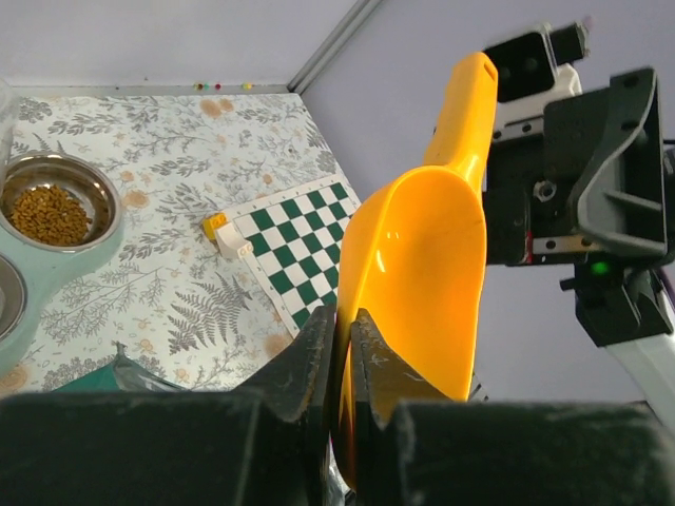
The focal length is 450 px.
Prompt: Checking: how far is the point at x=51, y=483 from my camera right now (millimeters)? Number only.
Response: 30

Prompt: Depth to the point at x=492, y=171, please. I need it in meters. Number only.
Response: 0.312

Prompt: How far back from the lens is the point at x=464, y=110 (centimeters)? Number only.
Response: 20.2

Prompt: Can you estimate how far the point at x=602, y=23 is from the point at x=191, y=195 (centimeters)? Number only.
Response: 67.8

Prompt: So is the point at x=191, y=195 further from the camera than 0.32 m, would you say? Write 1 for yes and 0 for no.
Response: 1

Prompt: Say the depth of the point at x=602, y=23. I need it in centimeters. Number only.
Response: 66.3

